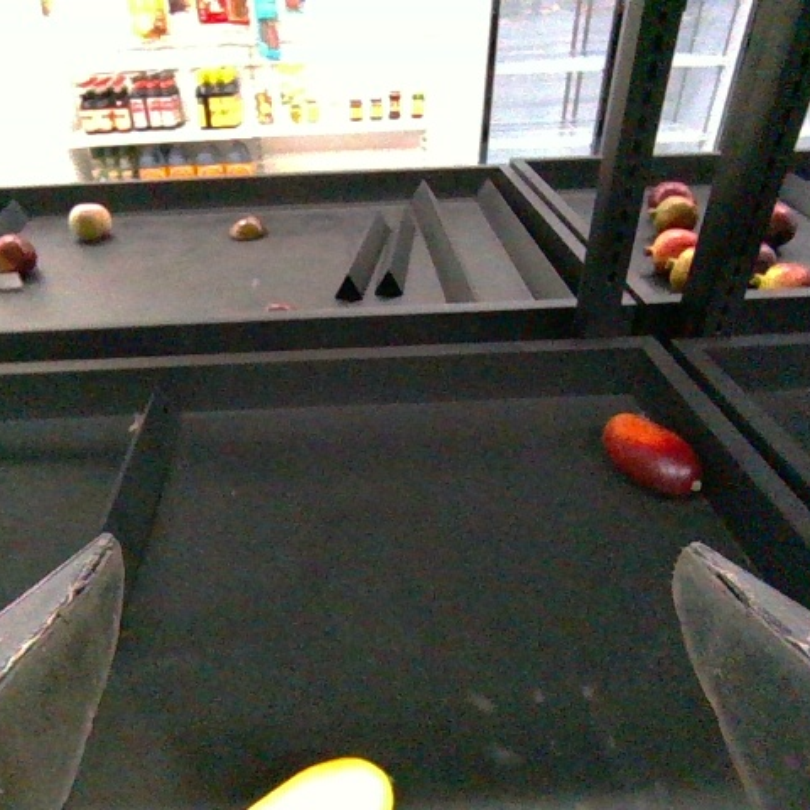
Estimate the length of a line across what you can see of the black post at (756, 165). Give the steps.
Actual size ≈ 7.0 cm
Edges: (723, 154), (786, 175)
Size in the image = √((786 − 723)² + (175 − 154)²) = 66 px
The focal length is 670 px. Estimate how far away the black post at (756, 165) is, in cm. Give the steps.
Distance from the camera = focal length × actual size / size in the image = 670 × 7.0 / 66 = 71.1 cm
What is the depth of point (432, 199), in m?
1.44
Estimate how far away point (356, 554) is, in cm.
65.0
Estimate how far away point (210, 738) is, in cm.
49.5
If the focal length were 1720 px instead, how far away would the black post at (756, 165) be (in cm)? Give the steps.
Distance from the camera = focal length × actual size / size in the image = 1720 × 7.0 / 66 = 182.4 cm
